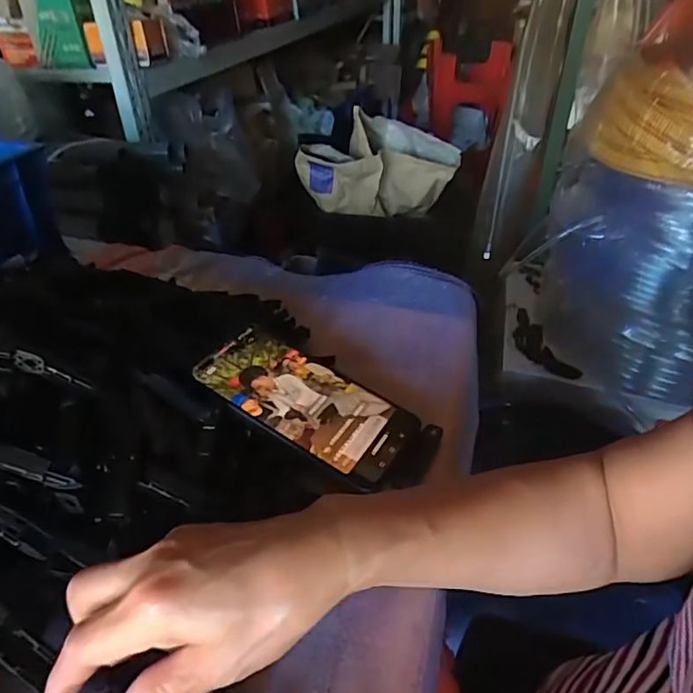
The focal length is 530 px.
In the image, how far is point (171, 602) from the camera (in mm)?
218

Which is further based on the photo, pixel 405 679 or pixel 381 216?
pixel 381 216

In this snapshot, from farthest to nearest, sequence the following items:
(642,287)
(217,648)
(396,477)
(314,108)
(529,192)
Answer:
1. (314,108)
2. (529,192)
3. (642,287)
4. (396,477)
5. (217,648)

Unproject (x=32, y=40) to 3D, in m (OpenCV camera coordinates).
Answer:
(-0.547, -0.533, 0.933)

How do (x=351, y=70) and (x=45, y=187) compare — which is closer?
(x=45, y=187)

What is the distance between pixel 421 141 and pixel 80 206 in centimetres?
73.6

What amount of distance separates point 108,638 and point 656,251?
751mm

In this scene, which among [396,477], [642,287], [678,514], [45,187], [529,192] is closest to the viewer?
[678,514]

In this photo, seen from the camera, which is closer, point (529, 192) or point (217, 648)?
point (217, 648)

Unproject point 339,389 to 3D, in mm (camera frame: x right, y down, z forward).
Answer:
(-6, 32, 402)

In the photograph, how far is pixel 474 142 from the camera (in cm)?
259.2

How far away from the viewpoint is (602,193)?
74.7 centimetres

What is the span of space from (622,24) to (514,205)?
0.380 meters

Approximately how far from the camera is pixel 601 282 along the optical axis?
2.539ft

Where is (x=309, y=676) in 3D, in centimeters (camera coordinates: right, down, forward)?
(-1.9, 16.6, 27.2)

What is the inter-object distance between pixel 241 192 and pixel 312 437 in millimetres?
937

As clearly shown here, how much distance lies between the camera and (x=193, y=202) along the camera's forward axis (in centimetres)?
111.7

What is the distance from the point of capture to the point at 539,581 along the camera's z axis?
0.991 ft

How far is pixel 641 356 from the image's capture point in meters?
0.783

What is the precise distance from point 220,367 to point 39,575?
0.546ft

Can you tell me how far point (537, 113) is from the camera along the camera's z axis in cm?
99.5

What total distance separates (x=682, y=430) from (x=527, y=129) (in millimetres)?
861

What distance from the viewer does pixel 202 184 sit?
1168mm
